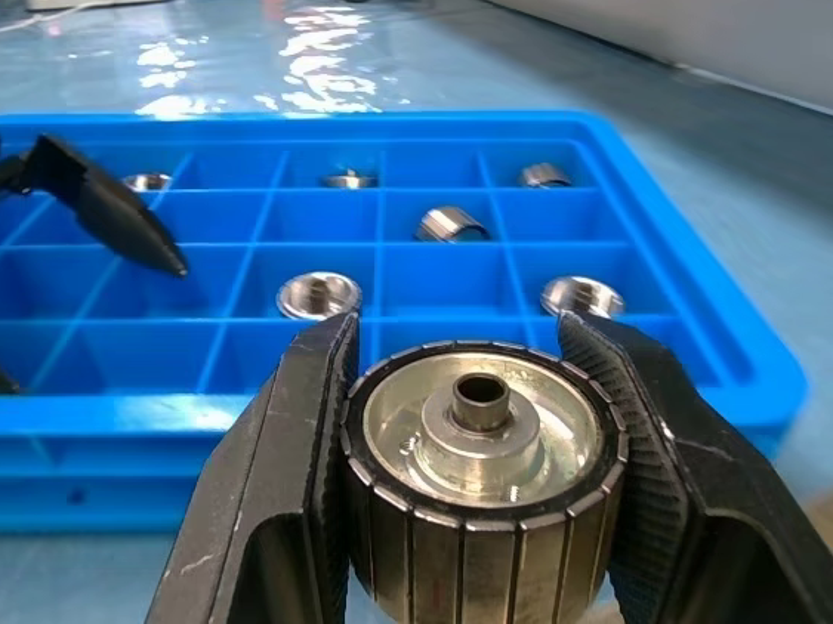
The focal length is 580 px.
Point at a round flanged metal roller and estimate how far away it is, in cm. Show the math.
Pixel: (484, 450)
Edges: (346, 482), (620, 482)
Apparent span = 620 − 346 = 274 px
True span ≈ 3.1 cm
Depth = focal length × true span ÷ apparent span = 580 × 3.1 ÷ 274 = 6.6 cm
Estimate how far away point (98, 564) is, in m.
0.169
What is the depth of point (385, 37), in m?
0.688
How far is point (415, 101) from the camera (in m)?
0.510
